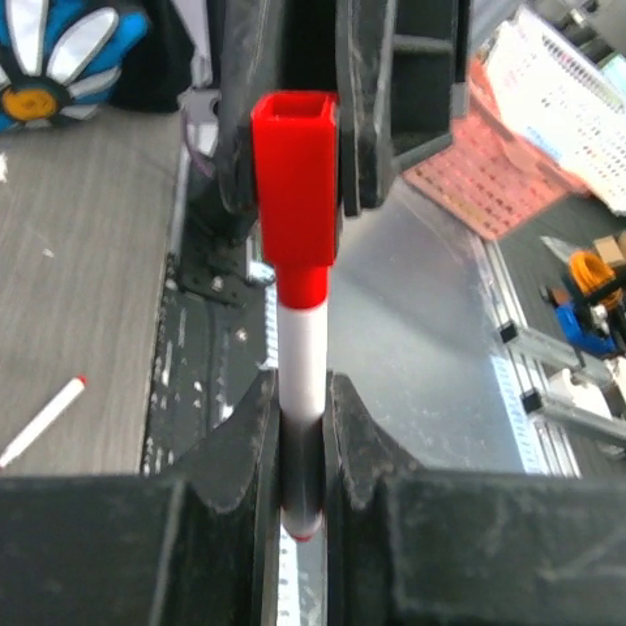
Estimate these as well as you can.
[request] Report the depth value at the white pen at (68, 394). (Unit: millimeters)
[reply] 394
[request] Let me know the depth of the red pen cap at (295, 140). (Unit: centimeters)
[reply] 7.6
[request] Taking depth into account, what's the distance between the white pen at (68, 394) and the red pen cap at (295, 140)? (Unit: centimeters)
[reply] 36.7
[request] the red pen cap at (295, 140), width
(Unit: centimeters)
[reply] 1.1
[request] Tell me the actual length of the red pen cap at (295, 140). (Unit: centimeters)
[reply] 3.4
